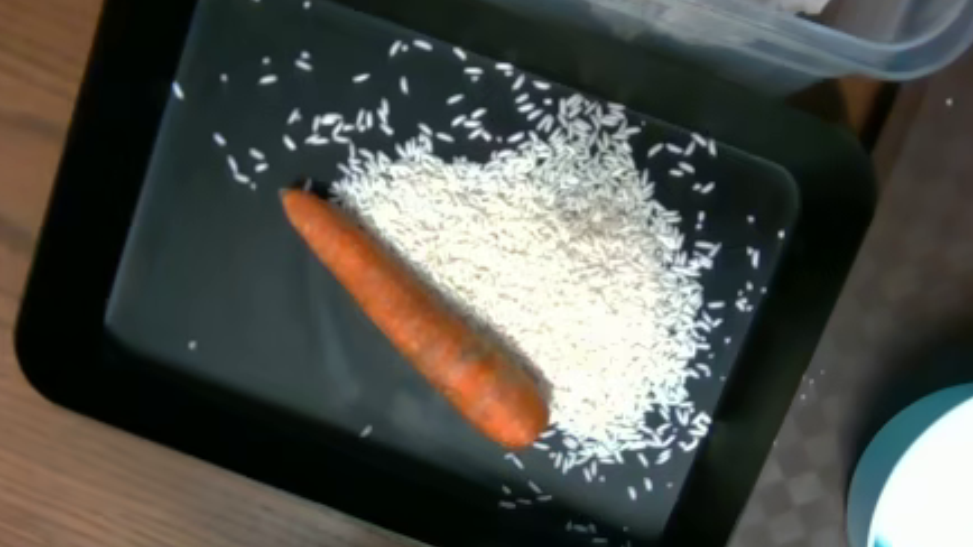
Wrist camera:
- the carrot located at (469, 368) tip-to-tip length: 0.13 m.
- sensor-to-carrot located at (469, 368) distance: 0.27 m.
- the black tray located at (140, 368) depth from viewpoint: 0.30 m.
